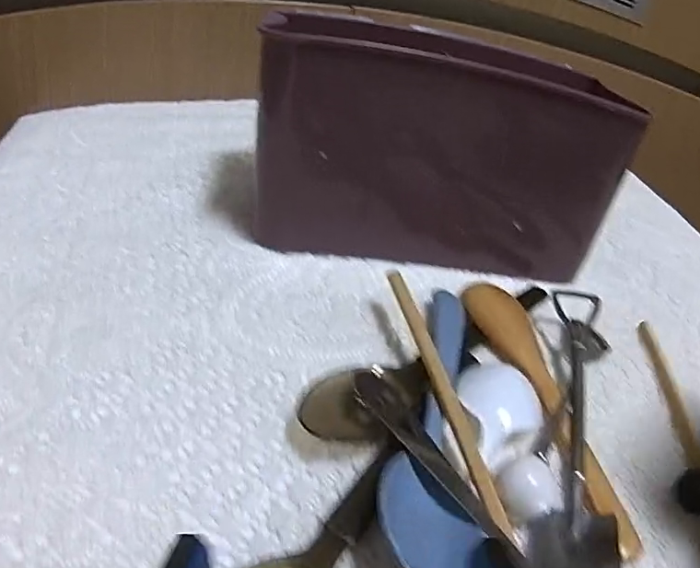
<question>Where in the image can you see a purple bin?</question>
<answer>(427, 161)</answer>
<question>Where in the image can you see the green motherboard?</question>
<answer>not found</answer>
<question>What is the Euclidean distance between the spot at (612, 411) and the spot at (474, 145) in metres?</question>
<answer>0.129</answer>
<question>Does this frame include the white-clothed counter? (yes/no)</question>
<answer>yes</answer>
